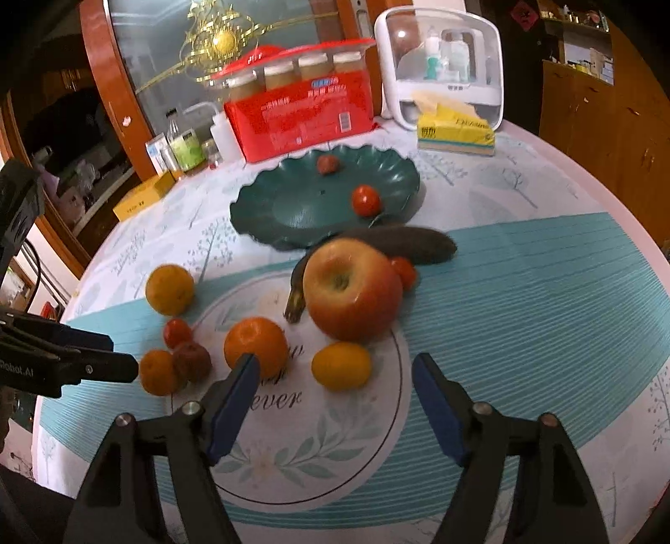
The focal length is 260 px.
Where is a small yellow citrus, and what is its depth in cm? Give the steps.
Pixel: (341, 365)
Endpoints: (310, 367), (372, 367)
Apparent span = 372 - 310 = 62 px
Physical span ≈ 3.8 cm
Distance from the camera = focal length * physical span / apparent span = 260 * 3.8 / 62 = 15.9 cm
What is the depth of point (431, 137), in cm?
35.0
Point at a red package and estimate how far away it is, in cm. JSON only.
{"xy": [301, 112], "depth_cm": 39.6}
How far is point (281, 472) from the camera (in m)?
0.13
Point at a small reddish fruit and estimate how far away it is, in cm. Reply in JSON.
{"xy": [327, 164], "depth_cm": 33.1}
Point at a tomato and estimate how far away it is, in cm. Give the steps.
Pixel: (365, 200)
Endpoints: (351, 201), (381, 201)
Apparent span = 381 - 351 = 30 px
Physical span ≈ 3.1 cm
Distance from the camera = focal length * physical span / apparent span = 260 * 3.1 / 30 = 26.9 cm
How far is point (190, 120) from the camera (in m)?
0.46
